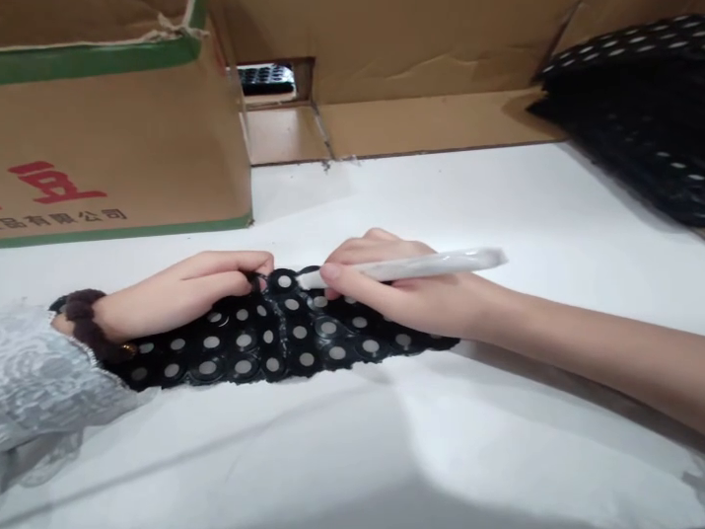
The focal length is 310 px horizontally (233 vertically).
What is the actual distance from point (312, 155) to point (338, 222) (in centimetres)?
14.0

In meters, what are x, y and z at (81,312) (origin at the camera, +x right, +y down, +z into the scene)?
(-0.142, 0.033, 0.143)

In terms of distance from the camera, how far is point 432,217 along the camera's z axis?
30.7 cm

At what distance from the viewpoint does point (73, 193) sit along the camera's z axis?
20.3 centimetres

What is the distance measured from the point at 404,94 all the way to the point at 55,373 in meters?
0.548

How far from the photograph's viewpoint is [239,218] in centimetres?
26.4

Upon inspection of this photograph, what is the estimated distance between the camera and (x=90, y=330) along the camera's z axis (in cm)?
14.3

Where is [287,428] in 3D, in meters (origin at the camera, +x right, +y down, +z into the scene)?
(-0.037, 0.123, 0.164)

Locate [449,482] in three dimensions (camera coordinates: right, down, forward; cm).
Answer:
(4.8, 14.5, 15.5)

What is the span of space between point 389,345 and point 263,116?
43.2 centimetres

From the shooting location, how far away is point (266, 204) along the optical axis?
309 millimetres

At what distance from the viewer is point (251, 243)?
0.268 meters

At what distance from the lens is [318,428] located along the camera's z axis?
6.54 inches

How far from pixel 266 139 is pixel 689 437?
0.477m

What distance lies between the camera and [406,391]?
0.186m

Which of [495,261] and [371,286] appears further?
[371,286]

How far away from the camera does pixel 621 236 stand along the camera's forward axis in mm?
298

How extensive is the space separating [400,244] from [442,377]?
112 mm

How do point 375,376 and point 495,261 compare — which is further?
point 375,376

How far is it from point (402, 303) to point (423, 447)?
10.3 cm
